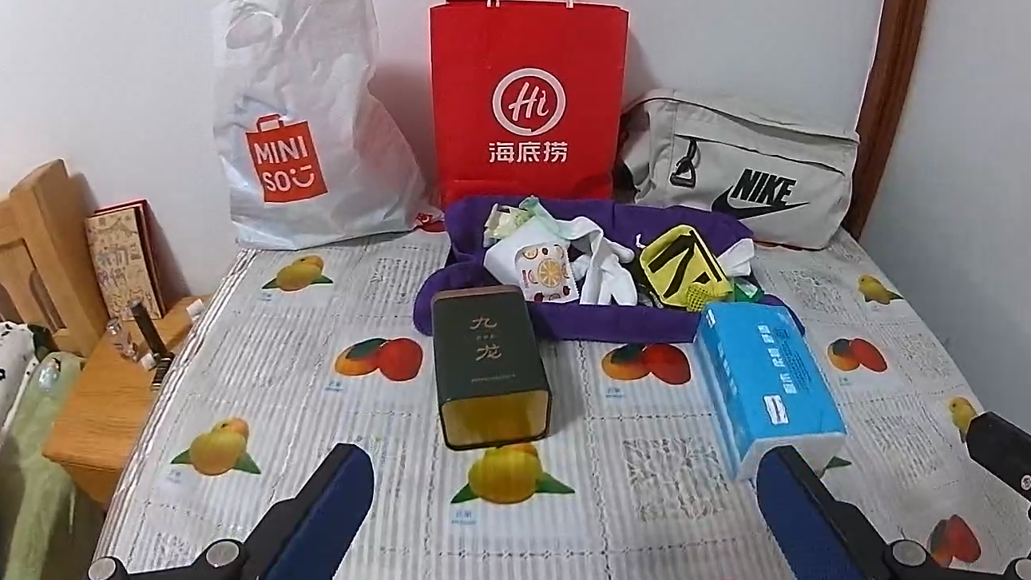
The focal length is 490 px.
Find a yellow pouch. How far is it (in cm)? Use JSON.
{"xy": [682, 270], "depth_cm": 49.9}
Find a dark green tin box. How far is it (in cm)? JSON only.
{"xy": [489, 374], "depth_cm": 34.3}
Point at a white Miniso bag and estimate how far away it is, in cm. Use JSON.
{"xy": [301, 118], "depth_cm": 41.9}
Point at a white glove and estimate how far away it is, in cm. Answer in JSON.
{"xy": [606, 274], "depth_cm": 49.5}
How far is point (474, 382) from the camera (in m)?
0.336
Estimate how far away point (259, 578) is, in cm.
6.1
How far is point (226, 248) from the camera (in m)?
0.697
